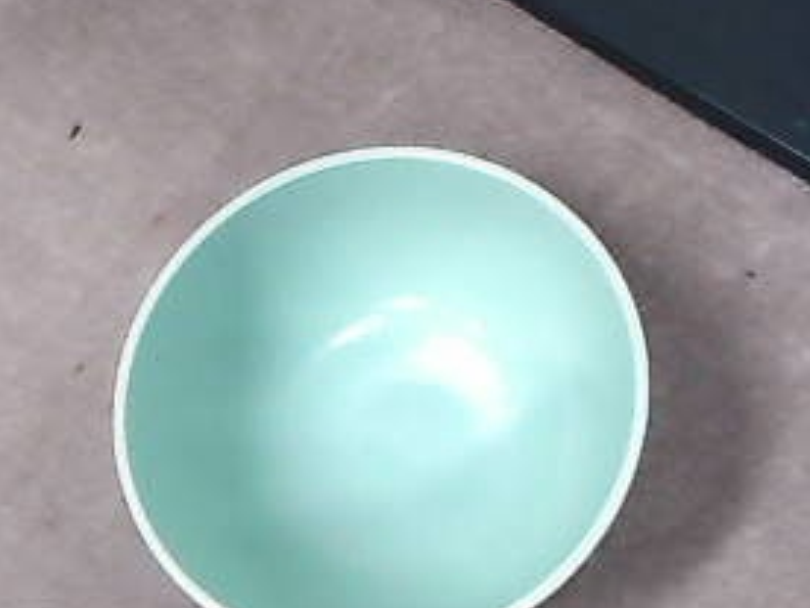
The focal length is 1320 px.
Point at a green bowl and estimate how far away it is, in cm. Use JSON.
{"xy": [382, 403], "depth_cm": 34.5}
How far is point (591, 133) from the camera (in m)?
0.356
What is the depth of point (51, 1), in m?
0.420
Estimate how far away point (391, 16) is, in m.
0.384
